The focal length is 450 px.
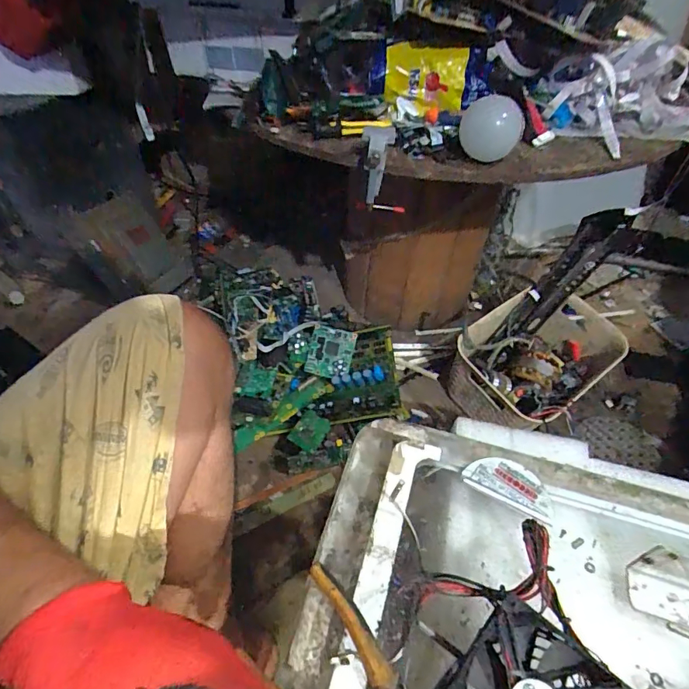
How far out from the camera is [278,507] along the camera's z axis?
746mm

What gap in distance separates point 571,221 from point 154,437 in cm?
146.4

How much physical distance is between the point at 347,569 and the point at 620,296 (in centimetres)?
102.6

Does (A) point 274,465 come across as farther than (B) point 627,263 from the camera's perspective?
No

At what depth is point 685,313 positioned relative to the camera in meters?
1.195

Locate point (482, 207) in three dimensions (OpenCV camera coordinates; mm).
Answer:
(247, -246, 802)

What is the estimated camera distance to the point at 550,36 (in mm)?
535

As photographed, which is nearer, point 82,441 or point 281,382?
point 82,441

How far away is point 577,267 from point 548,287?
64mm

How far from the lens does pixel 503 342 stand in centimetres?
78.7

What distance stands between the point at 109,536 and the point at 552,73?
680mm

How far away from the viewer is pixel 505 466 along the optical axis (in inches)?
17.41

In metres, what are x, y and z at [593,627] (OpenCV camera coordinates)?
(0.196, 0.223, 0.352)

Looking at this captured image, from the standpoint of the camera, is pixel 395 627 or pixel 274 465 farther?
pixel 274 465

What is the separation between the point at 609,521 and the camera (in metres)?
0.417

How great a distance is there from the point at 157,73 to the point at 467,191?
0.565 meters

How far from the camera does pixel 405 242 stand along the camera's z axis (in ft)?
2.759

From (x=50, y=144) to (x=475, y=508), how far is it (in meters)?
1.100

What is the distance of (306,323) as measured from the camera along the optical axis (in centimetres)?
87.1

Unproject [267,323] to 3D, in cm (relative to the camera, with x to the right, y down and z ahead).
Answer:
(-15.4, -4.2, 88.9)

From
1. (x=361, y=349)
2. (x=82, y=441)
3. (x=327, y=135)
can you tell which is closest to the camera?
(x=82, y=441)

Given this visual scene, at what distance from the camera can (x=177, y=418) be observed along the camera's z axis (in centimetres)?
36.9

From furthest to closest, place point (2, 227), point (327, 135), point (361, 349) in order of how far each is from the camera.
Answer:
1. point (2, 227)
2. point (361, 349)
3. point (327, 135)
